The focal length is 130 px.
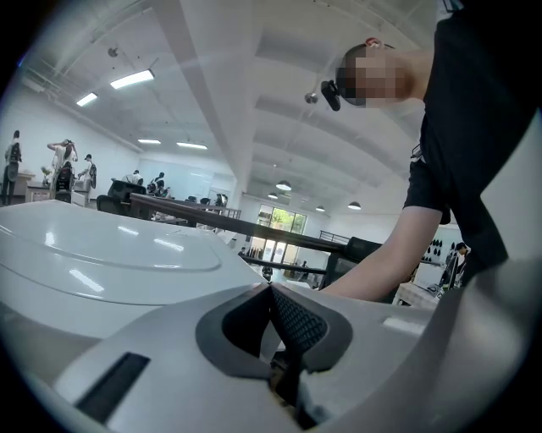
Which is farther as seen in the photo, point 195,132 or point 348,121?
point 195,132

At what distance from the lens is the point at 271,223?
5.940 meters

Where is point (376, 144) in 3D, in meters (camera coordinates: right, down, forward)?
(2.922, -2.040, 2.647)

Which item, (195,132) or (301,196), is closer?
(195,132)

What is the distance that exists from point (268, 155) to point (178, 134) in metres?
3.683

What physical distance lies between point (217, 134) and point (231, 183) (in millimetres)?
3341

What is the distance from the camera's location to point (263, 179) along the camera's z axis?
5871 mm

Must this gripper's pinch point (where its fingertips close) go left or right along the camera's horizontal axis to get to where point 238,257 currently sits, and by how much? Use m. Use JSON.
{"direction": "left", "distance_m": 0.064}

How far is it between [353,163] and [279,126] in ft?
8.977

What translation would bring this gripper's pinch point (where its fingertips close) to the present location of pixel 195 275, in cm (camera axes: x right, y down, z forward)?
(-9.2, 1.1, 1.4)

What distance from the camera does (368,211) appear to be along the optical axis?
4743mm

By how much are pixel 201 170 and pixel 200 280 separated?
575.3cm

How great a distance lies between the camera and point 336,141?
3105mm

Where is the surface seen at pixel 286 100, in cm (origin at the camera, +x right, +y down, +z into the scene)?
(36.6, -270.4, 231.0)

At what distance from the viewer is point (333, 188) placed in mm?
5585

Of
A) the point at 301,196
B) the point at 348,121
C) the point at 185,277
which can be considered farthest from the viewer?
the point at 301,196

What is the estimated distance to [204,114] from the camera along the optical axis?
128.6 centimetres

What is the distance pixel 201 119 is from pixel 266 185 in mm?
3682

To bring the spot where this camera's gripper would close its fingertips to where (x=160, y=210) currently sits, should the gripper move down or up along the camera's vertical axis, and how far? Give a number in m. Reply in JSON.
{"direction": "up", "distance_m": 0.105}

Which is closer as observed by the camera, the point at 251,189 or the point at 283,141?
the point at 283,141

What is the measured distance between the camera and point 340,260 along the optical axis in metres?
0.870

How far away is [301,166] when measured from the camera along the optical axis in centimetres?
481.7

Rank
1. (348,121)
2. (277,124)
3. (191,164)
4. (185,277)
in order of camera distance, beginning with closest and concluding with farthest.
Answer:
(185,277) → (348,121) → (277,124) → (191,164)

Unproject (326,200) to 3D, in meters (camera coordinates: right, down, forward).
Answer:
(2.732, -0.868, 5.941)

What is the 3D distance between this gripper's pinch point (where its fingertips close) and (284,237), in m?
0.766

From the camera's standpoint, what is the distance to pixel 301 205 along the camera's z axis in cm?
600.5

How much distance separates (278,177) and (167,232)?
580.6 centimetres
